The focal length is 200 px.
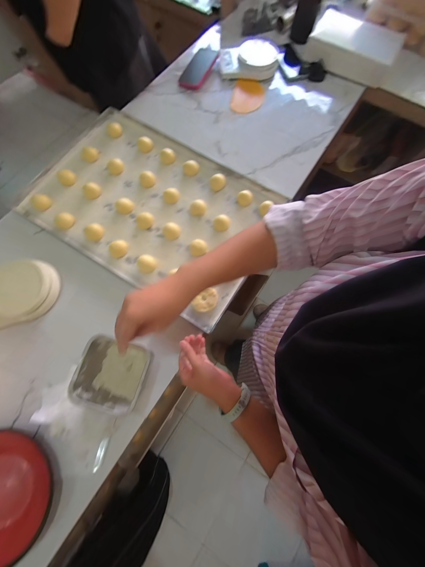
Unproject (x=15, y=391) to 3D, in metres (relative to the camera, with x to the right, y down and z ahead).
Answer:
(-0.404, 0.222, 0.416)

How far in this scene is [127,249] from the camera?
0.50 metres

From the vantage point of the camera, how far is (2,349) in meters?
0.44

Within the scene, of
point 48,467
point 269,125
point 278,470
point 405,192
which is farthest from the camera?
point 269,125

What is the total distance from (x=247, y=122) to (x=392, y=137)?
72.8cm

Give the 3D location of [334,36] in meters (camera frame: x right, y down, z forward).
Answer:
(0.434, -0.875, 0.720)

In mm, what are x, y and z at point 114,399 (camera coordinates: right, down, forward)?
(-185, 218, 383)

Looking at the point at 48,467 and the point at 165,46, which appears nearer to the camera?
the point at 48,467

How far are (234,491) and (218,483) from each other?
0.322 ft

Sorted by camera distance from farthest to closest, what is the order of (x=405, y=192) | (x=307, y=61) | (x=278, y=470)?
(x=307, y=61), (x=278, y=470), (x=405, y=192)

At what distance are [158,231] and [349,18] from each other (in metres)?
0.95

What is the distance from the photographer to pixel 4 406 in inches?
15.91

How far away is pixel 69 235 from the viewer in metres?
0.52

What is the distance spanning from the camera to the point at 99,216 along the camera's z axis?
1.773 feet

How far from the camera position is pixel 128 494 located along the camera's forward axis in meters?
0.83

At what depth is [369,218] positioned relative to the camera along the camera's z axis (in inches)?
8.66

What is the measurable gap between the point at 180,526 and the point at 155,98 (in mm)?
1801

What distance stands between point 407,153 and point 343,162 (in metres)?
0.24

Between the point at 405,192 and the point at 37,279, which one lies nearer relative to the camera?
the point at 405,192

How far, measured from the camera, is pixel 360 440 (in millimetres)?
152

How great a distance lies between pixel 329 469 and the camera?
0.17 m

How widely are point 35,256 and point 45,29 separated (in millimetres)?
515

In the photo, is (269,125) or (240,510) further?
(240,510)
